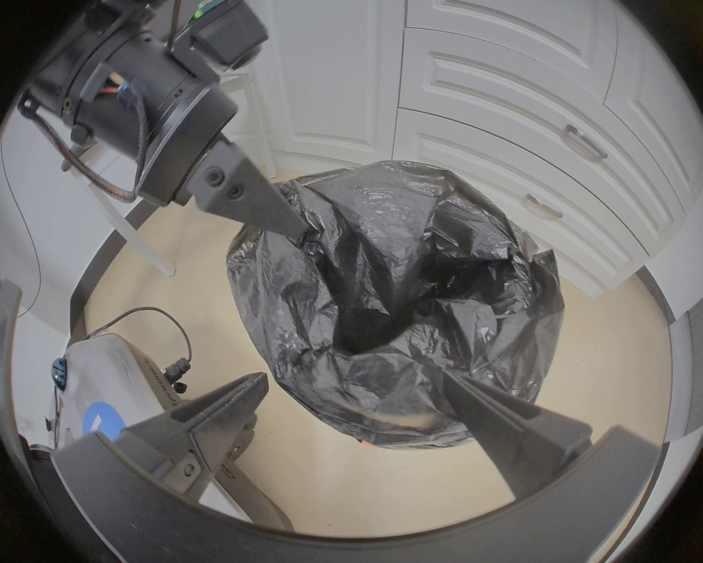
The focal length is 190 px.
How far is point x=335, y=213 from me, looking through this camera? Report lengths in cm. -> 14.9 cm, roughly.
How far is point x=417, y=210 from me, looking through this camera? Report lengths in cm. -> 14.5 cm, roughly.
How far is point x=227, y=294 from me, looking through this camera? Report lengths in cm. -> 40.3 cm, roughly.
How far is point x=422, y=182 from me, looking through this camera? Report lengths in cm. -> 15.1 cm, roughly.
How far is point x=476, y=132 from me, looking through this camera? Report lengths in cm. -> 28.8 cm, roughly.
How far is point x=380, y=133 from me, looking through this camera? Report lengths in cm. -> 40.3 cm, roughly.
